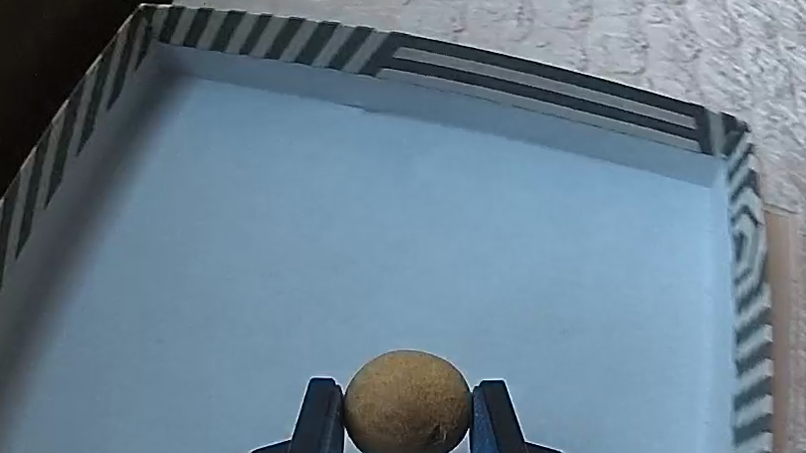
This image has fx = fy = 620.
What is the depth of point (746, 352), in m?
0.153
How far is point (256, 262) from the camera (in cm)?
19.0
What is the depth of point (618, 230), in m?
0.200
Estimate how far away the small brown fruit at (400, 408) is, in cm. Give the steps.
Physical size ≈ 2.5 cm
Edges: (344, 408), (471, 408)
Apparent size = 471 − 344 = 127 px
Depth = focal length × physical size / apparent size = 620 × 2.5 / 127 = 12.2 cm
